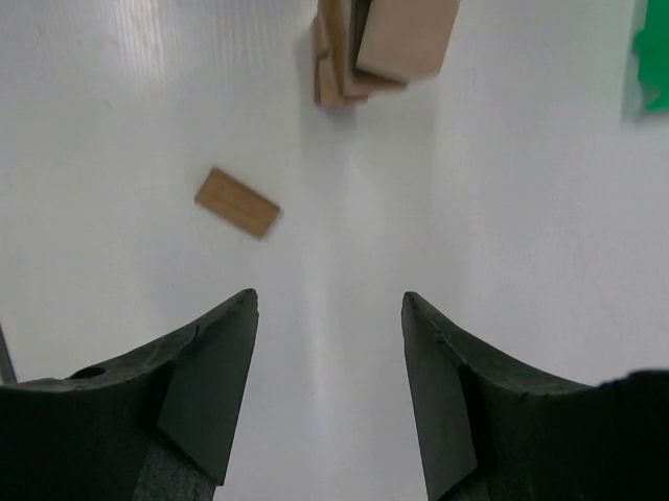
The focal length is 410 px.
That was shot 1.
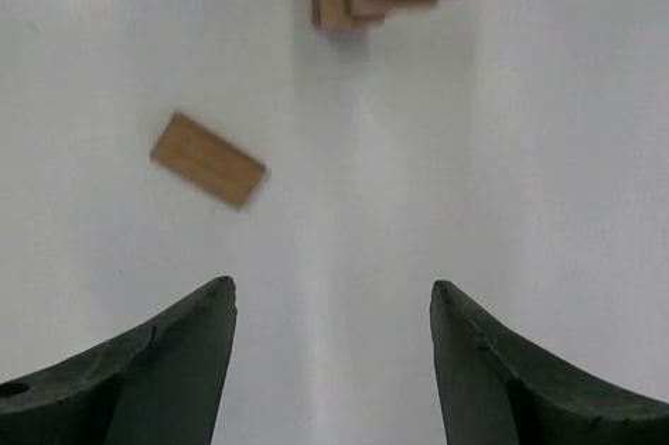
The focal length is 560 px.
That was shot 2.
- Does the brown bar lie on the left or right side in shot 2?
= left
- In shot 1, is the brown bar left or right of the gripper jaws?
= left
